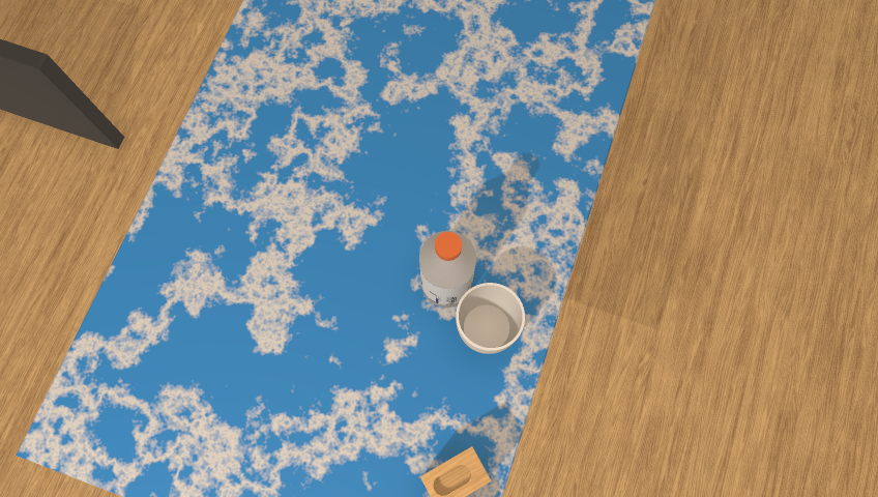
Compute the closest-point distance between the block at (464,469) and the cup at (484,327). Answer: approximately 111 mm
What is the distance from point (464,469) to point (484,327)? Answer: approximately 187 mm
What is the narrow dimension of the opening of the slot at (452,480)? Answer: approximately 22 mm
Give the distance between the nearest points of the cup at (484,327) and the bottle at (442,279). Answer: approximately 5 mm
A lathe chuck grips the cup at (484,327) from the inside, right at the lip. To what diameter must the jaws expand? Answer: approximately 77 mm
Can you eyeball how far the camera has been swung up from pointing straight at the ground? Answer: approximately 17°
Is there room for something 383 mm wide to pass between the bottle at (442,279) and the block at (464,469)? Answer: no
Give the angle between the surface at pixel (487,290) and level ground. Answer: approximately 85°
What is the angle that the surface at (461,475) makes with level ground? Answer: approximately 0°
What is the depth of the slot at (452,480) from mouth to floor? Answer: approximately 12 mm
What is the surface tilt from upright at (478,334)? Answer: approximately 90°
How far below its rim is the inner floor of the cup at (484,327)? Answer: approximately 72 mm
